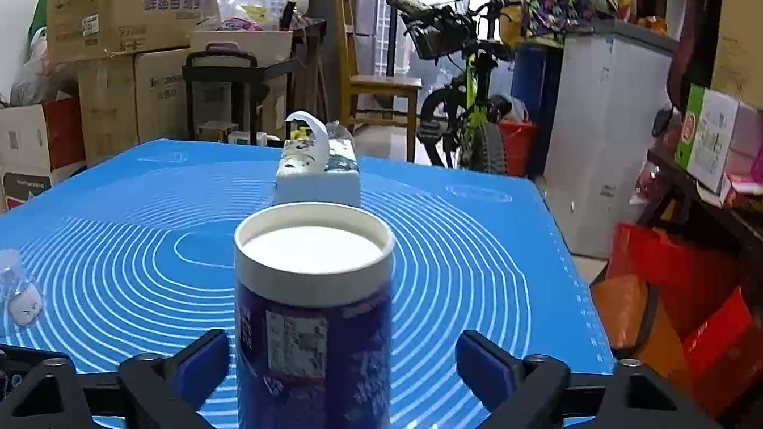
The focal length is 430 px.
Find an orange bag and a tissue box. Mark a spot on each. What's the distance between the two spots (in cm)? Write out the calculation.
Orange bag: pixel (632, 315), depth ≈ 57.3 cm
Tissue box: pixel (298, 181), depth ≈ 43.5 cm
Offset across the image ≈ 54.5 cm
Depth offset = 57.3 − 43.5 = 13.8 cm
Straight-line distance = √(offset across the image² + depth offset²) = √(54.5² + 13.8²) = 56.2 cm
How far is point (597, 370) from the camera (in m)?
0.25
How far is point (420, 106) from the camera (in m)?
1.90
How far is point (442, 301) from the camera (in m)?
0.33
